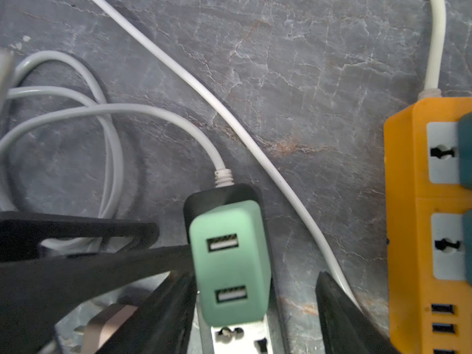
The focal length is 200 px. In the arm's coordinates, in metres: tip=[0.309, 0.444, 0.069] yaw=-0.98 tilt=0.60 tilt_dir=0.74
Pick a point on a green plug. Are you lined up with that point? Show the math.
Green plug: at (227, 237)
Where the gripper would land if it went straight down: (252, 284)
Error right in the image ≈ -0.008 m
Error up in the image ≈ 0.024 m
Image right, in the arm's axes = (cos(yaw), sin(yaw)) = (cos(-0.98), sin(-0.98)) = (0.557, -0.830)
Image up, in the arm's axes = (-sin(yaw), cos(yaw)) = (0.830, 0.557)
Move = error right × image right + error up × image up = -0.008 × (0.557, -0.830) + 0.024 × (0.830, 0.557) = (0.015, 0.020) m
Goal = tip + move = (0.309, 0.444) + (0.015, 0.020) = (0.324, 0.464) m
Distance to move = √(0.015² + 0.020²) = 0.025 m
Lined up (within 0.02 m)? 0.025 ≥ 0.02, so no
